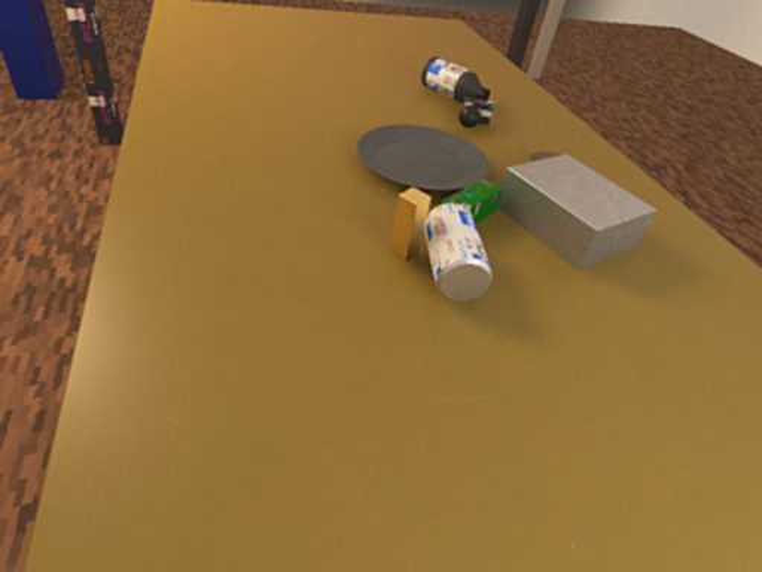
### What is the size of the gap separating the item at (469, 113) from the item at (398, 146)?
69 mm

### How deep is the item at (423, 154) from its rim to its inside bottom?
14 mm

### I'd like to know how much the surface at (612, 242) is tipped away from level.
90°

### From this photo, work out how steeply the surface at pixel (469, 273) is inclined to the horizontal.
90°

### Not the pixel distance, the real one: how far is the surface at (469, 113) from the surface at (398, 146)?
180 mm

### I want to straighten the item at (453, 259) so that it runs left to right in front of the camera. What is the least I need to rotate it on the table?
86°

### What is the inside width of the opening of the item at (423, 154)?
223 mm

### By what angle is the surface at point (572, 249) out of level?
90°

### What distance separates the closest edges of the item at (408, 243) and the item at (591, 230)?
187 mm

